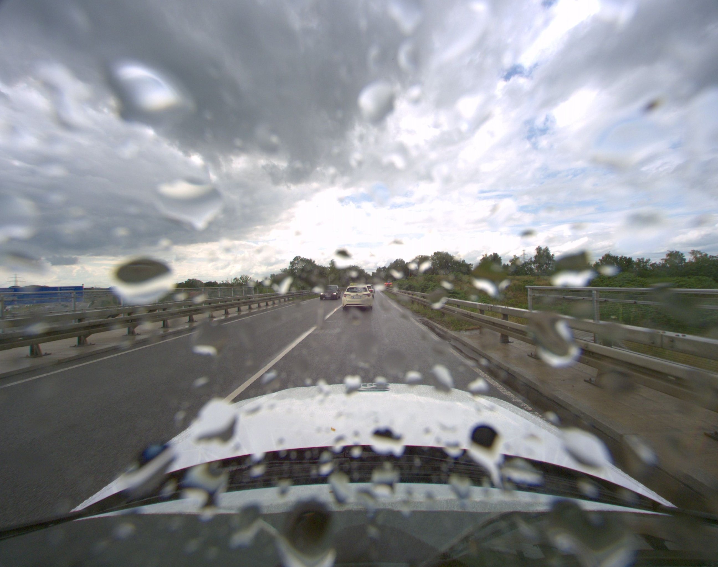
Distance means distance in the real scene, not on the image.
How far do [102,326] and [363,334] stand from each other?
6774mm

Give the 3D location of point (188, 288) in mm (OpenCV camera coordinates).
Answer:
(-9937, 386, 15237)

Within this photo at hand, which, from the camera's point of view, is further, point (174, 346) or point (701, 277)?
point (701, 277)

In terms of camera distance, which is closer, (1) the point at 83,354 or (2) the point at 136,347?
(1) the point at 83,354

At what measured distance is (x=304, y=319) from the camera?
11.6 metres

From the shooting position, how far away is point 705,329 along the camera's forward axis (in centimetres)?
5425

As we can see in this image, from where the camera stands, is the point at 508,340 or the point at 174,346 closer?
the point at 508,340

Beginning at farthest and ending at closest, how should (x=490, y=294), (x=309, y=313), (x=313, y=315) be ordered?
(x=490, y=294), (x=309, y=313), (x=313, y=315)

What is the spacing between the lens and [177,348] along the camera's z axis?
660 centimetres

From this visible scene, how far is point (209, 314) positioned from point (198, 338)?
6.31 metres

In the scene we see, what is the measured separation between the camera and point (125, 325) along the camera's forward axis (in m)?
7.43

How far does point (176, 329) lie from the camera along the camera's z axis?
887cm

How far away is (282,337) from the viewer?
7850 millimetres

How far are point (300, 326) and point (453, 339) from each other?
5.43 m

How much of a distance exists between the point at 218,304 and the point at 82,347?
18.2 ft

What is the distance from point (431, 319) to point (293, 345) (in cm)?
683

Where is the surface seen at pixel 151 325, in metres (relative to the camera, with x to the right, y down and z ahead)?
(-7.65, 1.57, 9.66)

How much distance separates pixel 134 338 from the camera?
743 cm

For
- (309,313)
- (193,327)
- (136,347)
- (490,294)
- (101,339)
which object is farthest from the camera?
(490,294)

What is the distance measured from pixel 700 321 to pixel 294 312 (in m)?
82.7

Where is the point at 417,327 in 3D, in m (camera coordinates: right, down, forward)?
(1.88, 1.57, 9.40)

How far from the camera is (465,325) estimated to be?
883cm

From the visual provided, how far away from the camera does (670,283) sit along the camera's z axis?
68.5 m
